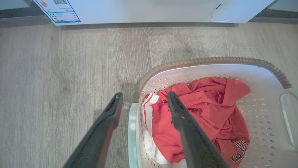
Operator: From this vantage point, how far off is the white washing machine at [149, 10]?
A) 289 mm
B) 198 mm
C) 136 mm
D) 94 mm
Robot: A)
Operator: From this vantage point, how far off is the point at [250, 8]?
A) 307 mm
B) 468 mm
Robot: A)
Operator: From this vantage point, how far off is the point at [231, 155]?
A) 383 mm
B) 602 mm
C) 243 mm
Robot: C)
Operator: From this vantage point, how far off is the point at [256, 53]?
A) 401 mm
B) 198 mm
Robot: A)
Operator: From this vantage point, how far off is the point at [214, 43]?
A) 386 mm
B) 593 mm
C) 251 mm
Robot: A)
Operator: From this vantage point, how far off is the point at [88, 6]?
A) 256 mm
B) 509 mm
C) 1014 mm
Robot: A)
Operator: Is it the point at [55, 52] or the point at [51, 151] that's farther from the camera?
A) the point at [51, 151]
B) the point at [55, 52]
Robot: B)
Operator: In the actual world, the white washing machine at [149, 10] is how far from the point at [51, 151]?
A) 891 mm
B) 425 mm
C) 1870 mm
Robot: B)
